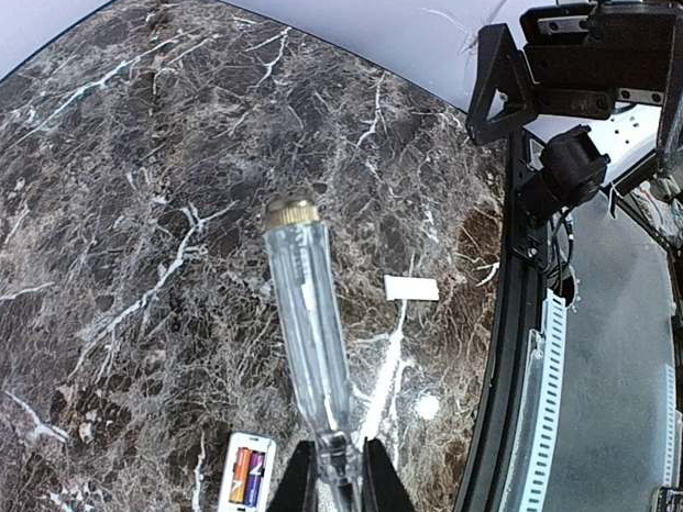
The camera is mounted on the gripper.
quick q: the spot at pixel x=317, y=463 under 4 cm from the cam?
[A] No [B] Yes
[A] No
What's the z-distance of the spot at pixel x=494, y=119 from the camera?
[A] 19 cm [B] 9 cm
[A] 19 cm
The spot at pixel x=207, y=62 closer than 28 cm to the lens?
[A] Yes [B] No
[B] No
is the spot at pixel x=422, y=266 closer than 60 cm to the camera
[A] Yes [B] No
[A] Yes
